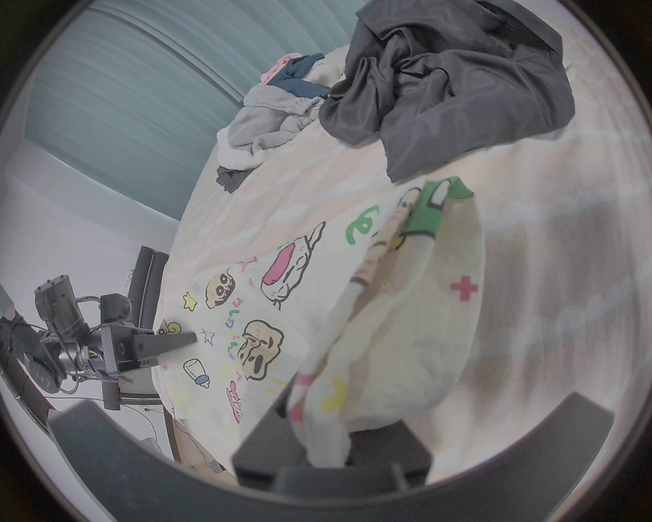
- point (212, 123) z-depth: 98.0 centimeters
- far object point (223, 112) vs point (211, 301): point (223, 112)
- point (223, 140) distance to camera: 30.2 centimeters
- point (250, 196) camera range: 28.4 centimeters
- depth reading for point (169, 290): 45.0 centimeters
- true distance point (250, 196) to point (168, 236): 217.6 centimeters
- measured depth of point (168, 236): 162.4 centimeters
